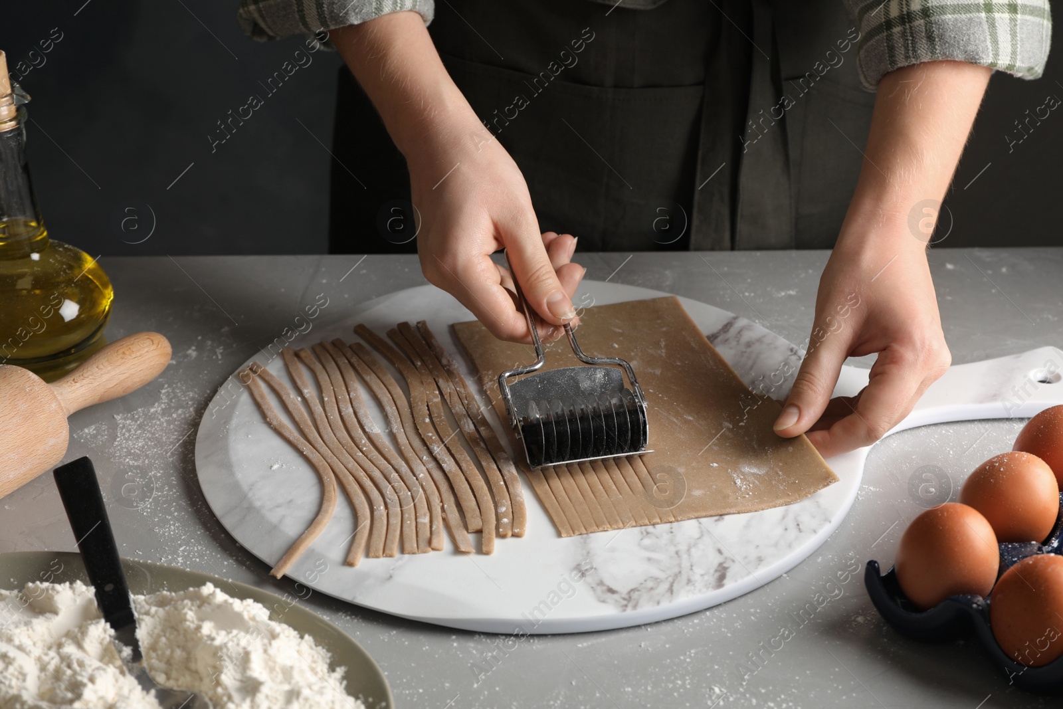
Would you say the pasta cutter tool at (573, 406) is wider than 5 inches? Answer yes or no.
no
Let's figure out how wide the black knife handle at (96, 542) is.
Somewhere near 0.6 inches.
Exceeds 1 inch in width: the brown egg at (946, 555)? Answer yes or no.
yes
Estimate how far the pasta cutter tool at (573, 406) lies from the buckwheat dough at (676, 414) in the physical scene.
approx 3.3 inches
